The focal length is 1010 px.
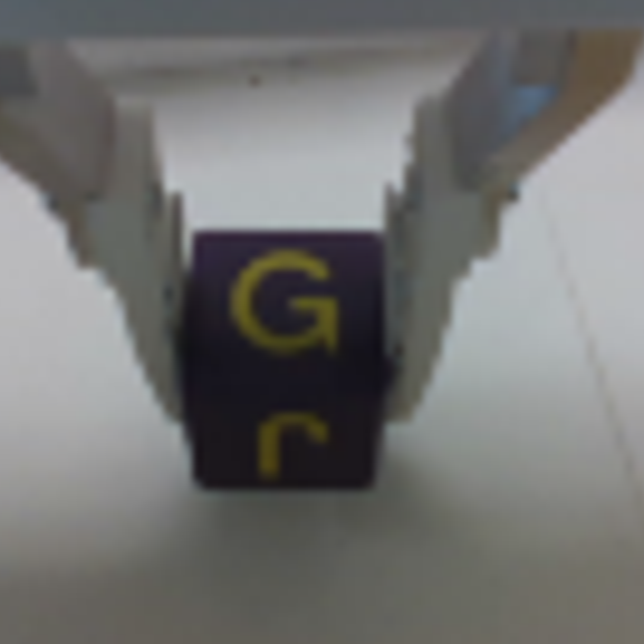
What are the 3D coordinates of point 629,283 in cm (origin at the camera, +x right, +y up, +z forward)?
(7.0, 0.9, 23.2)

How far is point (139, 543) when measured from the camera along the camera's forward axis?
7.72 inches

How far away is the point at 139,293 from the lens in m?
0.169

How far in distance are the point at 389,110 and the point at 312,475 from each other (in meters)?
0.104

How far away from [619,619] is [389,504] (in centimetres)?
4.7

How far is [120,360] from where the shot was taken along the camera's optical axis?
0.727ft

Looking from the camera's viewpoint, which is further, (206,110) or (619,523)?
(206,110)

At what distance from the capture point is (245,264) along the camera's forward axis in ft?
0.647

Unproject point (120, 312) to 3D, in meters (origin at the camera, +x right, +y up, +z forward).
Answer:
(-0.046, 0.002, 0.229)

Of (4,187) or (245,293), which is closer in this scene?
(245,293)

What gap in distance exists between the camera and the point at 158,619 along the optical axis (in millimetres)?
187

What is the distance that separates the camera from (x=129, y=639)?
0.607 ft

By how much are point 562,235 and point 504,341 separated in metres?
0.035

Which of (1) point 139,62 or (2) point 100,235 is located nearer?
(2) point 100,235

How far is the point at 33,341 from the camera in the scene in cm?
22.5

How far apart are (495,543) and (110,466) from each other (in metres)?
0.079

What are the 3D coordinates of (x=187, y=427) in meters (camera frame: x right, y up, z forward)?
(-0.027, -0.021, 0.203)

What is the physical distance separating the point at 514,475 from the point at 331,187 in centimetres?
8.9

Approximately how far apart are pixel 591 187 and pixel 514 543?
9.9cm

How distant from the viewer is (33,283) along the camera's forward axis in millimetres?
235

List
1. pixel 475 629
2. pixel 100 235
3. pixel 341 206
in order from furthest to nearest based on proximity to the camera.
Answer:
pixel 341 206 > pixel 475 629 > pixel 100 235

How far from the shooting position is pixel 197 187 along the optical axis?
0.829ft

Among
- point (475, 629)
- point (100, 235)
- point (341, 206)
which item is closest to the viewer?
point (100, 235)
